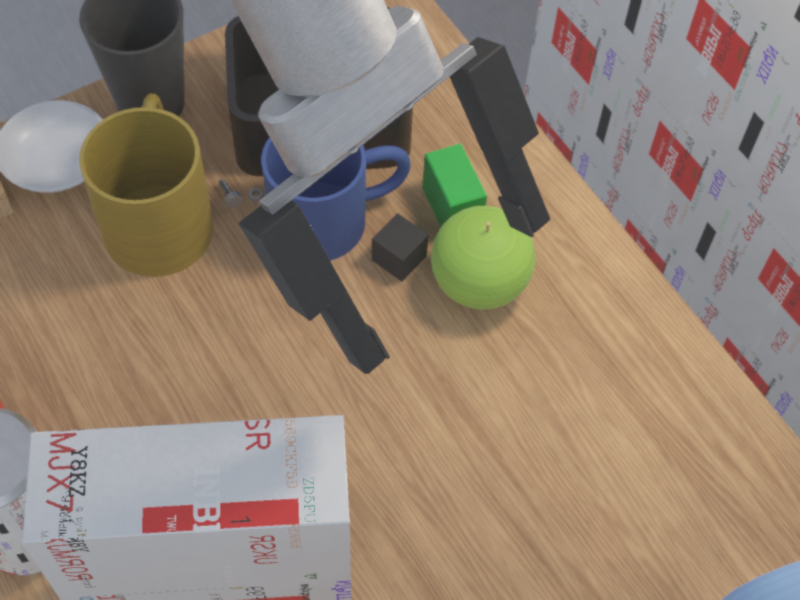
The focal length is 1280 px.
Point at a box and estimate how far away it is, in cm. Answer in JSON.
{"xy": [192, 511], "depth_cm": 65.0}
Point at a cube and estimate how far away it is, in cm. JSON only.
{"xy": [399, 247], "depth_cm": 93.1}
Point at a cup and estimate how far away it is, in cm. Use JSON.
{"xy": [136, 34], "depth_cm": 99.9}
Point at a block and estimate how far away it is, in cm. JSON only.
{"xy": [451, 182], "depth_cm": 94.0}
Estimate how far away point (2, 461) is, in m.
0.740
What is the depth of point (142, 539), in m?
0.648
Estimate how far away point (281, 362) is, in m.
0.914
